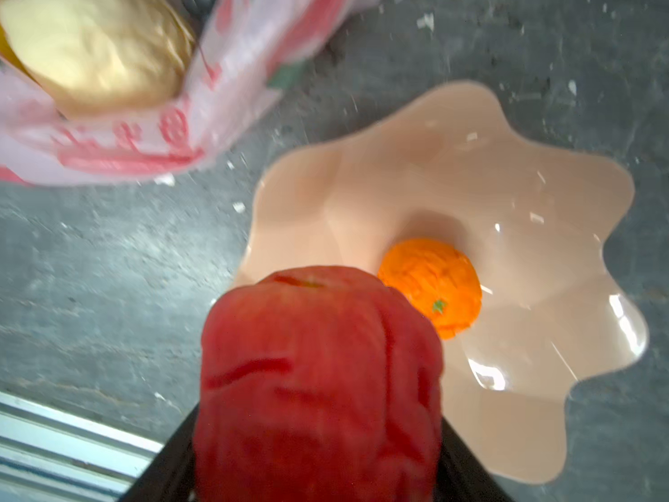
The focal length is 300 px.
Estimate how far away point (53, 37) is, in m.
0.132
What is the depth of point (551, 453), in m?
0.201
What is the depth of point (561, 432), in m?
0.201
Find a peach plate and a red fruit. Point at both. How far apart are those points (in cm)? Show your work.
Peach plate: pixel (438, 173), depth: about 19.0 cm
Red fruit: pixel (315, 395), depth: about 6.0 cm
Difference in the image plane: about 10.0 cm
Depth difference = 19.0 - 6.0 = 13.0 cm
Distance = sqrt(difference in the image plane^2 + depth difference^2) = sqrt(10.0^2 + 13.0^2) = 16.4 cm
